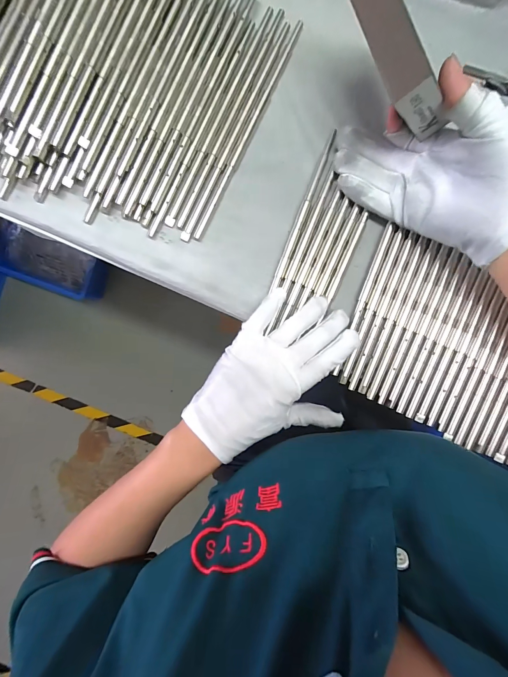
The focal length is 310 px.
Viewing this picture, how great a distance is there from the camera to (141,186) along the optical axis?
0.910 feet

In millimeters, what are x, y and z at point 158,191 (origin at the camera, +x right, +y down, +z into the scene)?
(-87, -134, 278)

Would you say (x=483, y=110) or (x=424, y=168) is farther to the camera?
(x=424, y=168)

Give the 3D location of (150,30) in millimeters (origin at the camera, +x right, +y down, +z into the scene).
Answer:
(-89, -266, 264)

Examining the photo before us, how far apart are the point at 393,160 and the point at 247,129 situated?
0.133 metres

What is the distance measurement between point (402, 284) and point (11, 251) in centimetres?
107.2

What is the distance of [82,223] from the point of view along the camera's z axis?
294 millimetres

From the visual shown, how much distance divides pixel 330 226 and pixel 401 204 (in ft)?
0.194

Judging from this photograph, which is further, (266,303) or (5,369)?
(5,369)

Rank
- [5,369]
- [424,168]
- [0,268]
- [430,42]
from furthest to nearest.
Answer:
1. [5,369]
2. [0,268]
3. [430,42]
4. [424,168]

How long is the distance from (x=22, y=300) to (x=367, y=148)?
48.21 inches

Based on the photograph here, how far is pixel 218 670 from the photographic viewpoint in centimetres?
14.6

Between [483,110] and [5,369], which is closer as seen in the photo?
[483,110]

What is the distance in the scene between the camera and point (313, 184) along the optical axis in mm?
281

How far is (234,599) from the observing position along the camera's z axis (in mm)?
167

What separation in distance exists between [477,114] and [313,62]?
16.0 centimetres

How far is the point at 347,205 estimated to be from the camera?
0.279m

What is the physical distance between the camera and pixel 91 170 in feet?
0.906

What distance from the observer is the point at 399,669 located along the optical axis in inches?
5.14

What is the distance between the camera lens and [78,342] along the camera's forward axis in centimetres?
109.5

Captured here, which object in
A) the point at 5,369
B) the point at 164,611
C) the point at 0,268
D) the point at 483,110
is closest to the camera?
the point at 164,611

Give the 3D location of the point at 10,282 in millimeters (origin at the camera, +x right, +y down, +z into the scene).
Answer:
(-830, -191, 1045)

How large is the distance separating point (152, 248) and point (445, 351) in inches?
11.37
